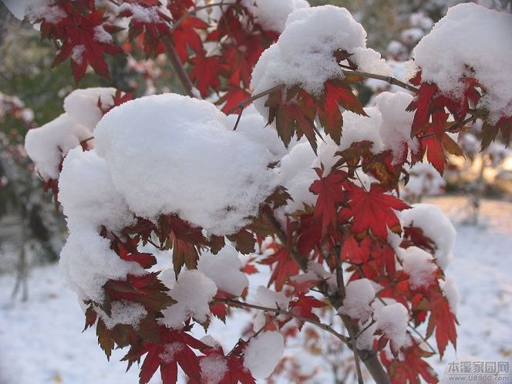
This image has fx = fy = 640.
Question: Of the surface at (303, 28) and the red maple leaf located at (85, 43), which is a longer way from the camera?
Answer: red maple leaf located at (85, 43)

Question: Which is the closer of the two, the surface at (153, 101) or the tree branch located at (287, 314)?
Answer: surface at (153, 101)

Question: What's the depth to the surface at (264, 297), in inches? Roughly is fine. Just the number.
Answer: 33

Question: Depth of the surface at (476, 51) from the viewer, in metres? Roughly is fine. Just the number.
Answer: 0.61

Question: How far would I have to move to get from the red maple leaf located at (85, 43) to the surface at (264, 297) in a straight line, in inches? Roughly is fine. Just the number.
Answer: 16

